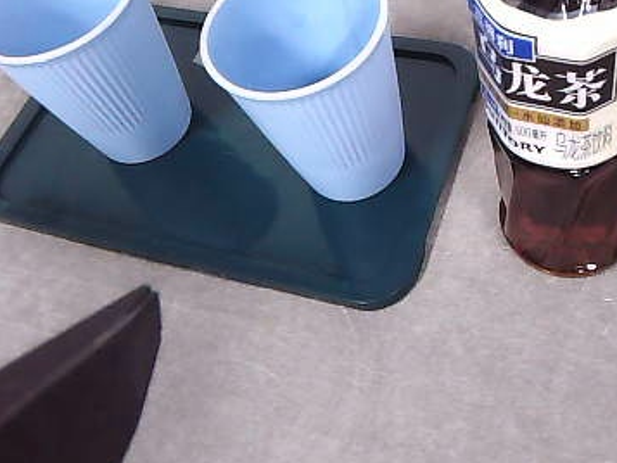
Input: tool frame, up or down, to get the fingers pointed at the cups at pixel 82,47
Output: Down.
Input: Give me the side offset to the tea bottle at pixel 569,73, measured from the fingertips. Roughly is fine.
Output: Right 52 mm.
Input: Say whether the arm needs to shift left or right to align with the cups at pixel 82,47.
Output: Left.
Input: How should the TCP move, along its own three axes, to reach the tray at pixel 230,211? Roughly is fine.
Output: Left 88 mm, down 120 mm, forward 261 mm.
